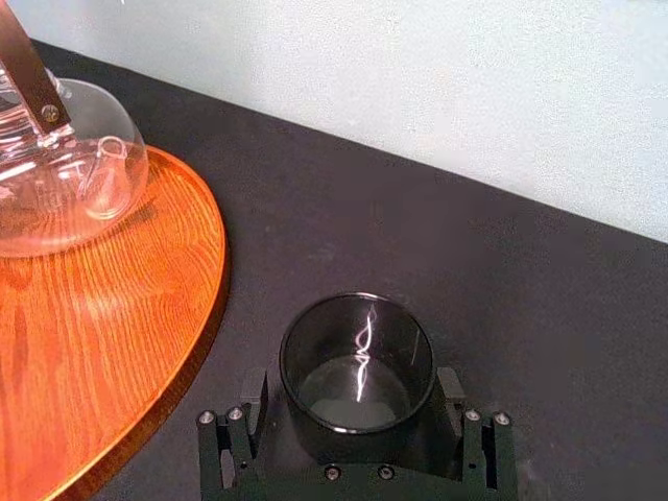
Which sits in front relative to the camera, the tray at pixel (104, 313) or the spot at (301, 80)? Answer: I'd say the tray at pixel (104, 313).
